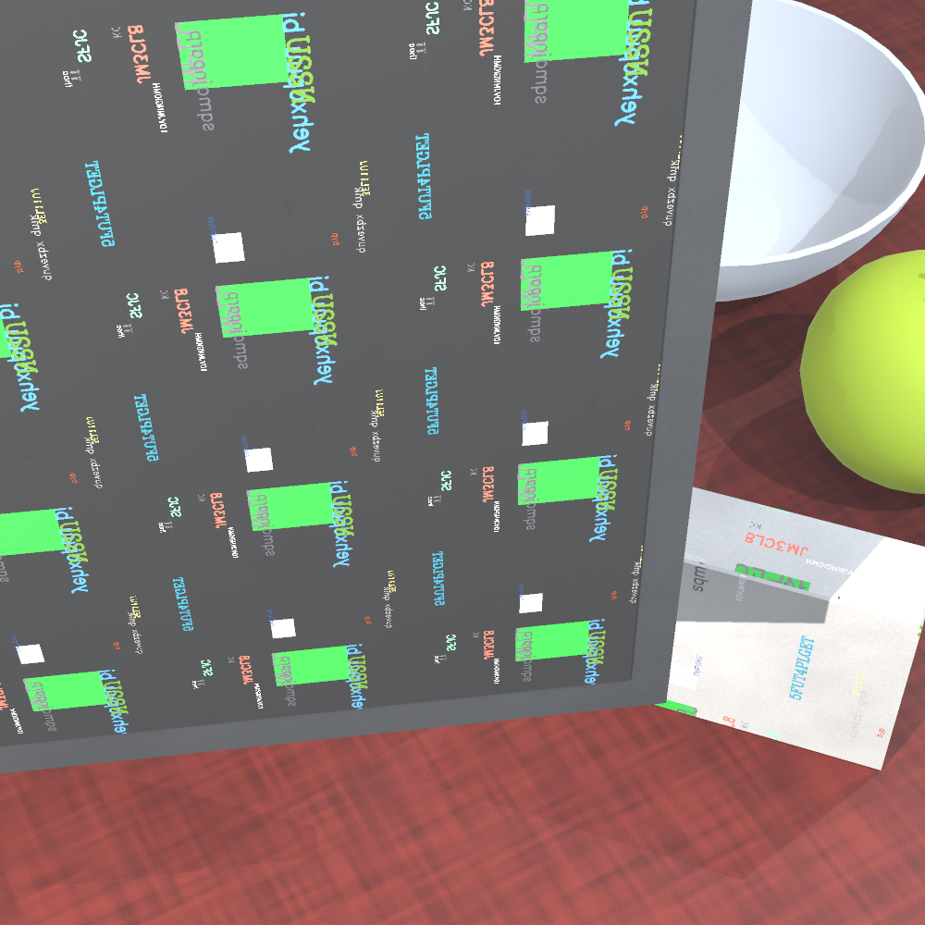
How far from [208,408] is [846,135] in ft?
1.389

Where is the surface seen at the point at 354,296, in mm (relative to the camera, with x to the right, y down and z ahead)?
(-18, -28, 303)

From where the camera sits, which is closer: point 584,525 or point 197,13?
point 197,13

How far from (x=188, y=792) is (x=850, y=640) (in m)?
0.192

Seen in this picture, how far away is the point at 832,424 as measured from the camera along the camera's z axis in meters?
0.564

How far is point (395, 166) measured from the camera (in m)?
0.284

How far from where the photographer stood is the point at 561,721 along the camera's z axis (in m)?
0.532

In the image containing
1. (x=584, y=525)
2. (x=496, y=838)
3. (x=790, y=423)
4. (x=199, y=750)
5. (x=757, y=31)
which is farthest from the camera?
(x=757, y=31)

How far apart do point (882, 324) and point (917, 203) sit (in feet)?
0.523

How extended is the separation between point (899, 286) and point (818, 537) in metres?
0.106

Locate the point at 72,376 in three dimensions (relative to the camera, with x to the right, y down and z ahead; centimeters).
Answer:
(-6.7, -1.5, 30.9)

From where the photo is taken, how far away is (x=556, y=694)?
39.8cm

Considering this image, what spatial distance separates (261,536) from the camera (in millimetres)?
346

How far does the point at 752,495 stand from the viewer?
0.591m

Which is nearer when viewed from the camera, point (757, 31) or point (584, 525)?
point (584, 525)

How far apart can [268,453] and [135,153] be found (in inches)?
2.81

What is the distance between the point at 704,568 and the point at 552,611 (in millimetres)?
117

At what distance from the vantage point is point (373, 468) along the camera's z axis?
1.101 feet

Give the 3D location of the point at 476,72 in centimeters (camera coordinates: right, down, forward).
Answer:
(0.2, -5.9, 27.3)

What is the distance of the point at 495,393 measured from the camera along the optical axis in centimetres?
32.5

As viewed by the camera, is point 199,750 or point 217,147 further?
point 199,750

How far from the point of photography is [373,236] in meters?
0.294

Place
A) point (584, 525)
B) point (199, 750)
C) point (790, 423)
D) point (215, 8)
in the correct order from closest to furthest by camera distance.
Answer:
point (215, 8) → point (584, 525) → point (199, 750) → point (790, 423)
